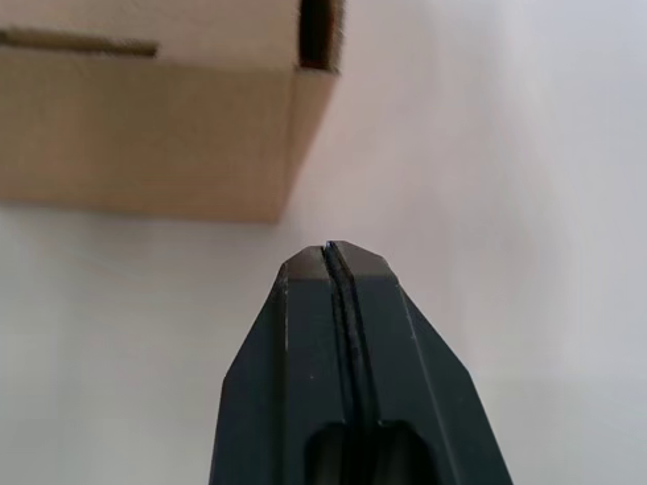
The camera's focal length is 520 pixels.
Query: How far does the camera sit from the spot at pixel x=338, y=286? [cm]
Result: Looks like 7 centimetres.
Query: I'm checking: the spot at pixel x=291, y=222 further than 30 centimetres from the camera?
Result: No.
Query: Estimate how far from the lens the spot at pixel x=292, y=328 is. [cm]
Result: The camera is 6 centimetres from the spot at pixel x=292, y=328.
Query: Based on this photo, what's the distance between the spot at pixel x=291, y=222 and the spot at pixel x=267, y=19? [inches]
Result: The distance is about 2 inches.
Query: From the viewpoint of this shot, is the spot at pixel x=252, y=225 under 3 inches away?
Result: No.
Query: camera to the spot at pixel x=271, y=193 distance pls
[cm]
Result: The depth is 14 centimetres.
